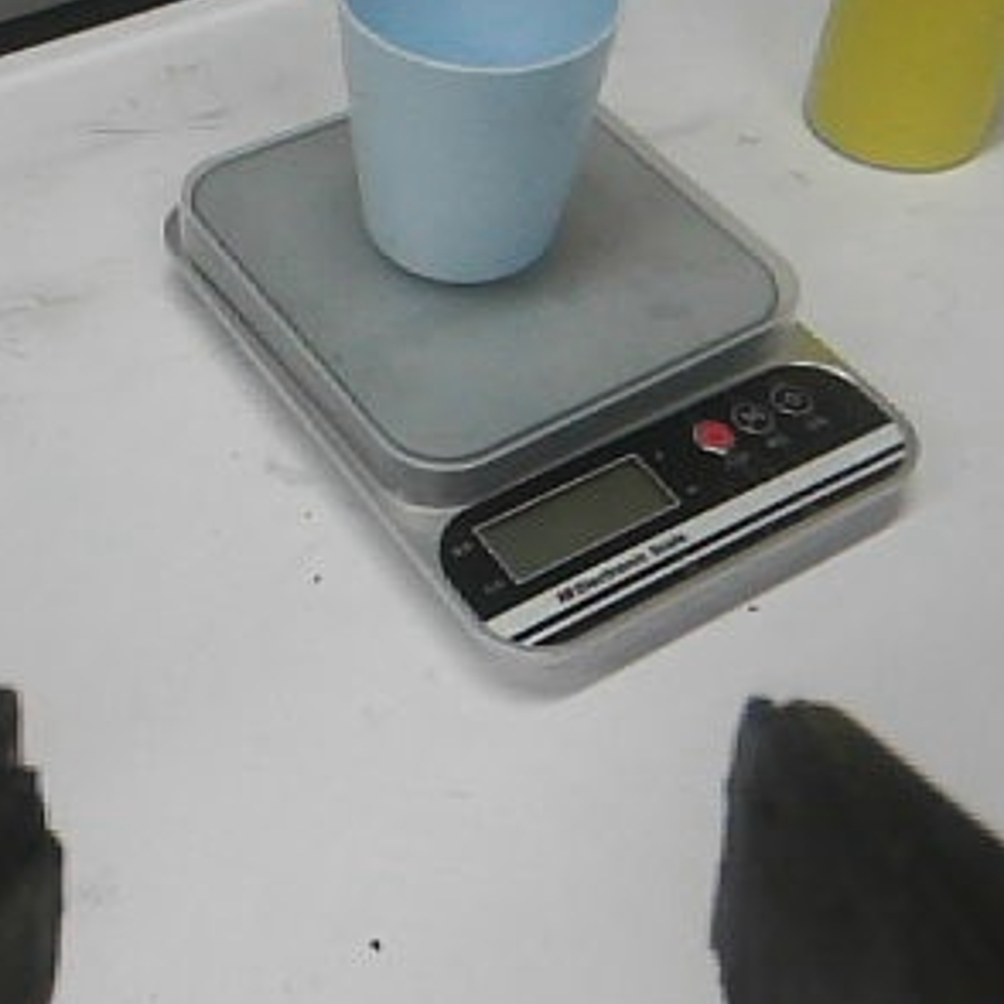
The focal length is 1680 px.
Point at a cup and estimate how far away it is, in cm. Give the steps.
Location: (479, 8)
Opposite edges: (350, 93), (595, 93)
Size in pixels = 595 − 350 = 245 px
Actual size ≈ 6.3 cm
Depth = focal length × actual size / size in pixels = 1680 × 6.3 / 245 = 43.2 cm
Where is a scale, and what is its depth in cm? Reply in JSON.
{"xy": [606, 442], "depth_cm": 45.8}
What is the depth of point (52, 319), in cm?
51.3
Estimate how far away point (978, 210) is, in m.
0.571
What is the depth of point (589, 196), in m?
0.508
